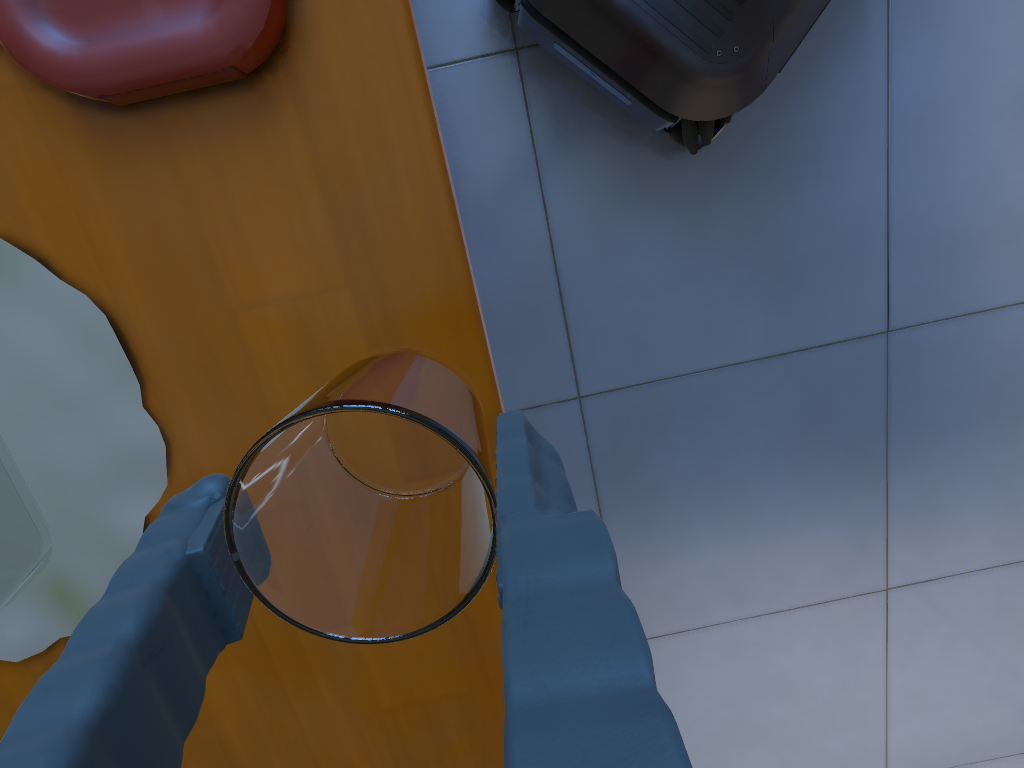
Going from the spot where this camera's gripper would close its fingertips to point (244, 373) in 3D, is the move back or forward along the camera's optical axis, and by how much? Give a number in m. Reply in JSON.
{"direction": "forward", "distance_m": 0.044}

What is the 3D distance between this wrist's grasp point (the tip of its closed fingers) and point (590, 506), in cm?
96.5

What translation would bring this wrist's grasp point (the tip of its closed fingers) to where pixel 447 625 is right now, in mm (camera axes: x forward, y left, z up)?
(88, 30, -98)

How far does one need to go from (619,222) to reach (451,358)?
2.605 feet

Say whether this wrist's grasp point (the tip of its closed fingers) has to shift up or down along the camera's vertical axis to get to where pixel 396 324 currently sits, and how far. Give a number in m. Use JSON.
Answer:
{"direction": "up", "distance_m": 0.053}

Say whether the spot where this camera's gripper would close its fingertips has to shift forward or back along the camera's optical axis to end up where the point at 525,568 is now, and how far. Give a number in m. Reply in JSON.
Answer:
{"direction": "back", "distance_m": 0.092}

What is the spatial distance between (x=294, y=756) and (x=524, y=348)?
77.3 centimetres

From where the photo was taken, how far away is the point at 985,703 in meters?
1.332

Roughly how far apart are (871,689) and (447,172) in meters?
1.623

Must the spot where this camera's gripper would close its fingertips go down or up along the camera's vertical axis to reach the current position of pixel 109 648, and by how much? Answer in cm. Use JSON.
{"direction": "down", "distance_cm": 2.5}

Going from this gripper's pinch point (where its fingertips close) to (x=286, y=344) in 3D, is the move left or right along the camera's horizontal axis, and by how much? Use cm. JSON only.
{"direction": "left", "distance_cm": 9.4}

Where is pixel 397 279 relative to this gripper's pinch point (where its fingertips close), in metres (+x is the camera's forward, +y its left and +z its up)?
(0.035, 0.045, 0.071)

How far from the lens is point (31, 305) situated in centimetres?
22.2

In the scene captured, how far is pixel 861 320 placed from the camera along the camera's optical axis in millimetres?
1026

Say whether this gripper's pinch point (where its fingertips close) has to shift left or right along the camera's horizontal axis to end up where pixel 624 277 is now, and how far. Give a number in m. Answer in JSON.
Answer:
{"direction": "right", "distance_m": 0.207}

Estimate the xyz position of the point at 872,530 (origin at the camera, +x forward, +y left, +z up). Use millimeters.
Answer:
(1166, -778, -316)

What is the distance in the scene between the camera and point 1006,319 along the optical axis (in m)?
1.040

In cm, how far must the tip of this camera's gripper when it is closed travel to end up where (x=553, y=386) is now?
84.7

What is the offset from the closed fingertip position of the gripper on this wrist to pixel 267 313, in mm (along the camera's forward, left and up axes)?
(37, 100, 57)

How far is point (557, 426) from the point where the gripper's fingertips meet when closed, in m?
0.874
